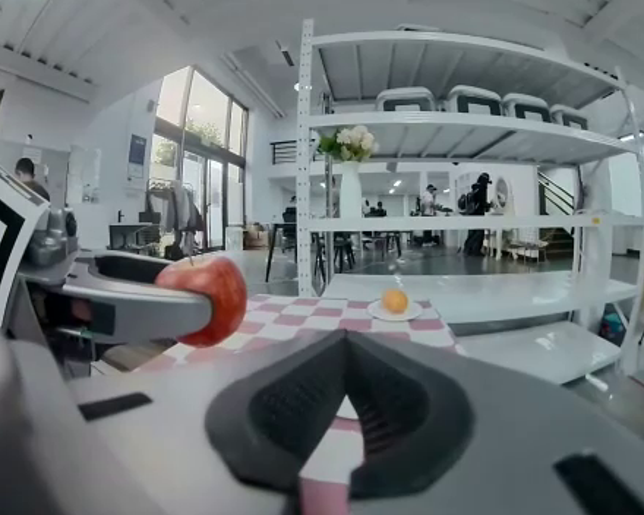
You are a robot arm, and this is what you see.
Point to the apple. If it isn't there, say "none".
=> (226, 297)
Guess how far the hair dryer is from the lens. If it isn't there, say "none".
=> none
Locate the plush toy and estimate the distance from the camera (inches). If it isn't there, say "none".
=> none
